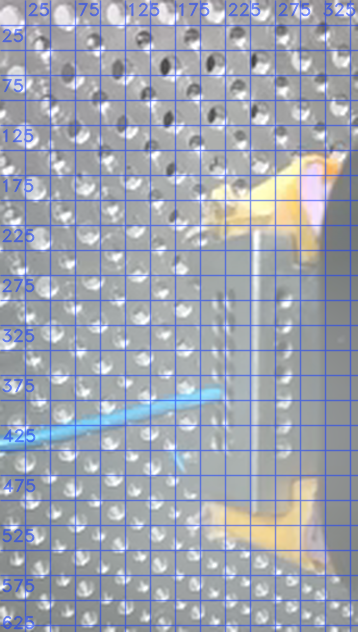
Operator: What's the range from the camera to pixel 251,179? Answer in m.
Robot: ~0.344 m.
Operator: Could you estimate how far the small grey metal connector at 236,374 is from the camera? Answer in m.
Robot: ~0.114 m.
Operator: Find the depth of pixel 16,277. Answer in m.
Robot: ~0.316 m.
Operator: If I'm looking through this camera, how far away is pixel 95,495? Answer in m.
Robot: ~0.368 m.
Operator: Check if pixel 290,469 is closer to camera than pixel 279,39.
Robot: Yep.
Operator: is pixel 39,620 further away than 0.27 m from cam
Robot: Yep.
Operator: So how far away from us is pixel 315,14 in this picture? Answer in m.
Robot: ~0.332 m.
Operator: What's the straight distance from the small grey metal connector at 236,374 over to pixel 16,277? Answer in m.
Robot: ~0.217 m.
